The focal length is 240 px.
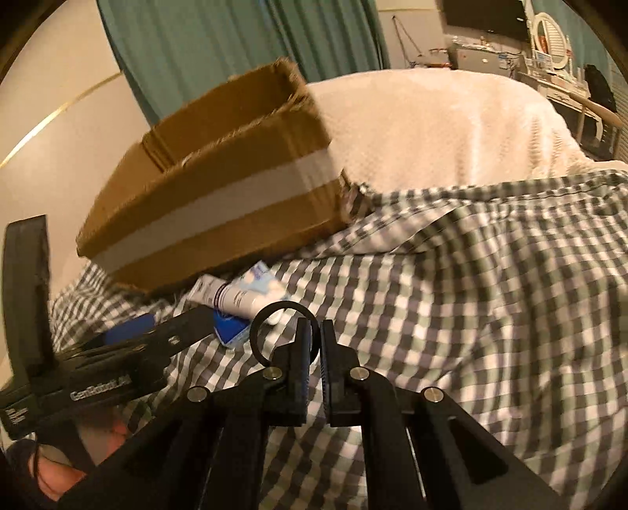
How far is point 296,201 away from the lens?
0.187 metres

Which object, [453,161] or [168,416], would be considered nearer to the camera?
[168,416]

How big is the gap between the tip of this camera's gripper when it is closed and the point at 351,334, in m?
0.066

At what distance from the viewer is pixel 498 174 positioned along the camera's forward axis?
0.227m

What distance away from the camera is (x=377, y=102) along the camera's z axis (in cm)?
33.1

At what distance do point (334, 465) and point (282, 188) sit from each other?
200 mm

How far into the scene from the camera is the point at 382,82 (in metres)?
0.355

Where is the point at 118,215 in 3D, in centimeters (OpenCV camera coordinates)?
(-16.3, -4.0, 15.0)

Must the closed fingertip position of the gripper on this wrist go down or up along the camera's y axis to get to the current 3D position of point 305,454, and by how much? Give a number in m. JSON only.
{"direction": "down", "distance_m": 0.097}

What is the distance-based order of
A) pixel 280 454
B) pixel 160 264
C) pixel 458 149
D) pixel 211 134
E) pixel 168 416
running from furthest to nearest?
1. pixel 211 134
2. pixel 458 149
3. pixel 160 264
4. pixel 280 454
5. pixel 168 416

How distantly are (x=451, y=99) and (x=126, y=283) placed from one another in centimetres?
55.5

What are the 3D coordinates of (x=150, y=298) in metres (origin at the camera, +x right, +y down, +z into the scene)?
(-0.212, 0.047, 0.259)

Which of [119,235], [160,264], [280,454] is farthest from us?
[160,264]

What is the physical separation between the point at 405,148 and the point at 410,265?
0.184 metres

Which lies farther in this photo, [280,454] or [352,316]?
[352,316]

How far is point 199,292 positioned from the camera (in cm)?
22.5

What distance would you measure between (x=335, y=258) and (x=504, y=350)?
171 mm

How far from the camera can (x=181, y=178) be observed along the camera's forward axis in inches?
5.68

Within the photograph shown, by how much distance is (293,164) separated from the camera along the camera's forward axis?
0.524 ft

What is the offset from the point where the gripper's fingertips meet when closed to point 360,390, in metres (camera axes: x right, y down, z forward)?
(0.014, 0.006, -0.058)

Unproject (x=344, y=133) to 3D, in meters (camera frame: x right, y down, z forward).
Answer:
(0.046, -0.194, 0.324)

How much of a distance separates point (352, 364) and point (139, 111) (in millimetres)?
1300

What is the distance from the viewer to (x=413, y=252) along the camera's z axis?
0.200 meters

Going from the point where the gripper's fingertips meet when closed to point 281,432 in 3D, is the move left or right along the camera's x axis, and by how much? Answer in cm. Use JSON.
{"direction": "left", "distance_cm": 2.5}

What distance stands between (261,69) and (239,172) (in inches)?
9.23

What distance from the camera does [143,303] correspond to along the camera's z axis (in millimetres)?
253

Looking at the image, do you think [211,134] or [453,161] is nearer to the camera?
[453,161]
